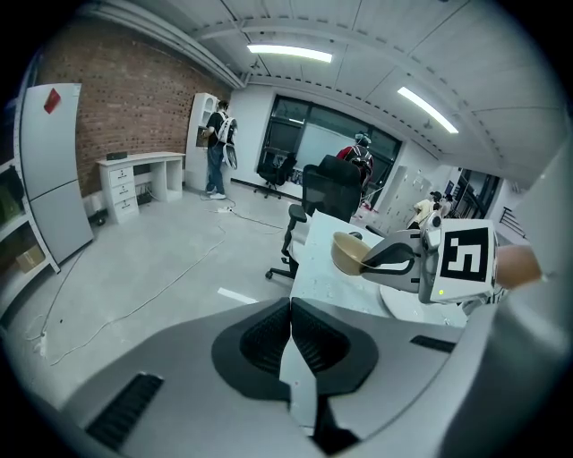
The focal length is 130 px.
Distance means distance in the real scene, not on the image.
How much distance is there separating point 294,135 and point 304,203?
3039mm

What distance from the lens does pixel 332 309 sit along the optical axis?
82 millimetres

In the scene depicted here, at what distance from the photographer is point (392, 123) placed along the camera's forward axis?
2.20m

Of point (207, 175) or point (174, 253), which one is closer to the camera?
point (174, 253)

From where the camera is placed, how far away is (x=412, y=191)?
8.048ft

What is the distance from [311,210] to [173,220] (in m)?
1.67

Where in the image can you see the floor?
[153,269]

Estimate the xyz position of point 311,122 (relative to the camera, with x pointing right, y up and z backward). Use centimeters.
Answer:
(55.8, 275.6, -285.6)

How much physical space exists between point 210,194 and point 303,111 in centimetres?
302.5

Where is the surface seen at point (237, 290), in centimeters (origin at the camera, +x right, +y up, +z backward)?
(-40.7, -47.3, -99.0)

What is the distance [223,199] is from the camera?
2298 millimetres

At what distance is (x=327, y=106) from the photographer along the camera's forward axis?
259.2 centimetres

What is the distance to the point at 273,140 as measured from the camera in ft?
10.49

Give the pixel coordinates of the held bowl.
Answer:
(348, 253)

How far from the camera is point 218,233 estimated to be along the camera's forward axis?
1.49 m

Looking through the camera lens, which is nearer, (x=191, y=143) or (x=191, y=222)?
(x=191, y=222)

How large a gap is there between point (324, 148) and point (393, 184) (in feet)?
6.33

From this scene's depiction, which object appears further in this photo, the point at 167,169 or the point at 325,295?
the point at 167,169

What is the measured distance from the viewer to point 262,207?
8.112 ft
